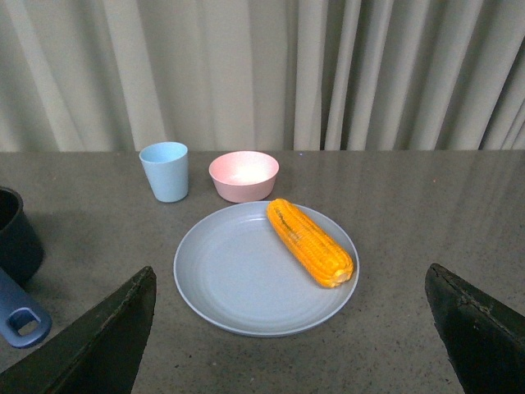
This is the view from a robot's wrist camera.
<question>Work out how far left or right the plate at (246, 283) is from the claw. Reply in plain English.</question>
<answer>0.028 m to the left to line up with the plate at (246, 283).</answer>
<question>Measured only along the gripper's pointing direction, how far away from the fingertips is the plate at (246, 283)? Tell me briefly.</question>
<answer>Still 0.218 m.</answer>
<question>To aim at the plate at (246, 283), must I shift up or down in what my camera sees? Tell me briefly.</question>
<answer>Looks like down.</answer>
